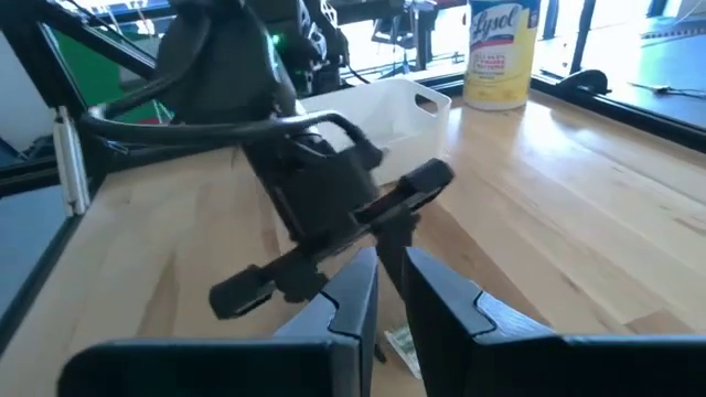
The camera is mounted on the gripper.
Input: Which is closer to where the photo was taken from, the spot at pixel 370,151 or the spot at pixel 345,56?
A: the spot at pixel 345,56
B: the spot at pixel 370,151
Output: B
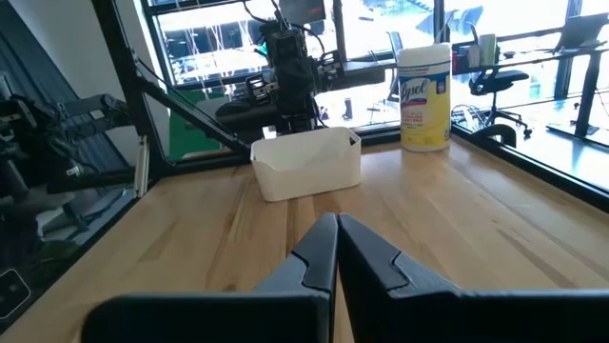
Input: Which is closer to where the photo was taken from, the spot at pixel 55,27 or the spot at pixel 65,244?
A: the spot at pixel 55,27
B: the spot at pixel 65,244
Output: B
